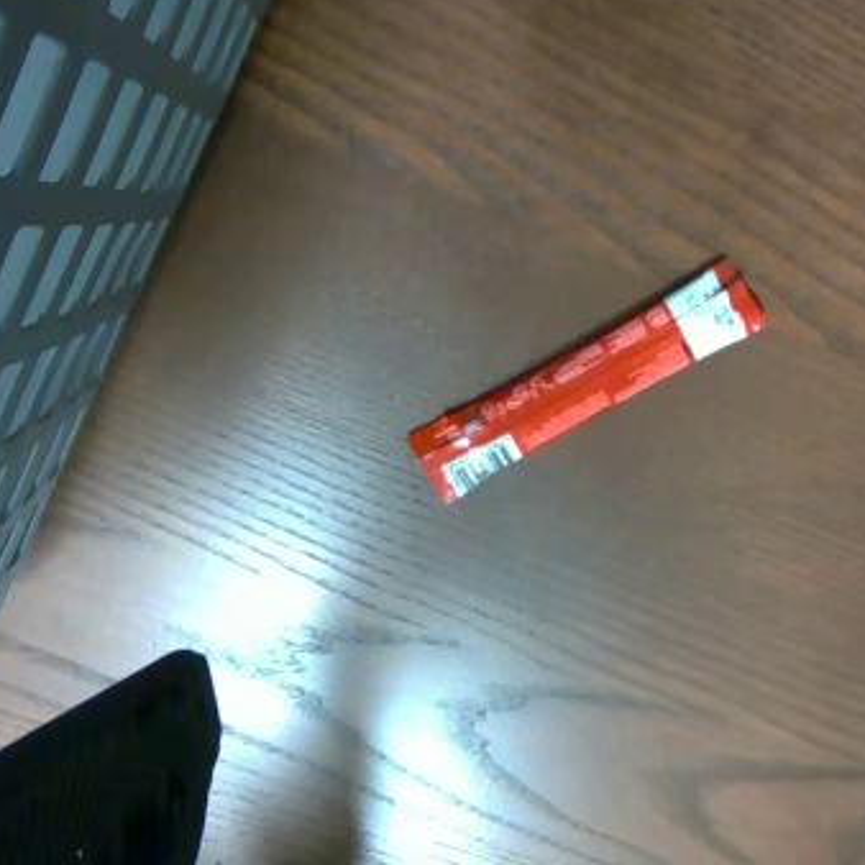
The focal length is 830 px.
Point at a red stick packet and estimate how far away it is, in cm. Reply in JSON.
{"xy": [707, 316], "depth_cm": 35.3}
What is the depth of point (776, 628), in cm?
39.1
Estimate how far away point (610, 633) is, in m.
0.383
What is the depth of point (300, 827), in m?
0.384
